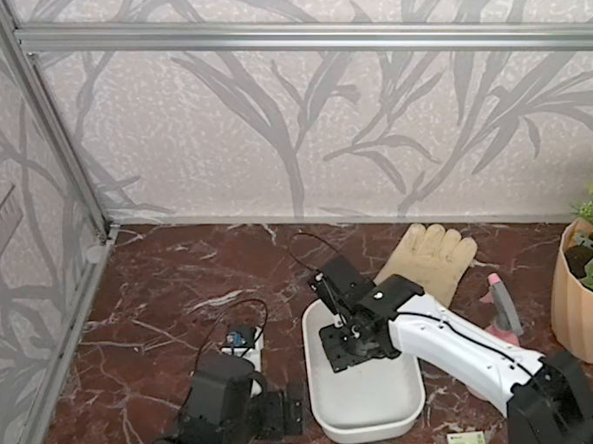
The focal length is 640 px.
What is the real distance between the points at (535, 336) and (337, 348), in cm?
35.2
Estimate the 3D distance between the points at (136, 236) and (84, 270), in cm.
11.9
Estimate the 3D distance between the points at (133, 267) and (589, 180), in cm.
86.4
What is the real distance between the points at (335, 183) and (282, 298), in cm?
24.7
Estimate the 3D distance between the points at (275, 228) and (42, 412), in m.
0.50
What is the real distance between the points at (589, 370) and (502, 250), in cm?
28.2
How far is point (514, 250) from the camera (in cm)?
119.5
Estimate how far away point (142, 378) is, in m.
1.01
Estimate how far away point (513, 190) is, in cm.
122.9
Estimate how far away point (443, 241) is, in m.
1.19
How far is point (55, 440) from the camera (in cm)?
94.7
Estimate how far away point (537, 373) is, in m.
0.64
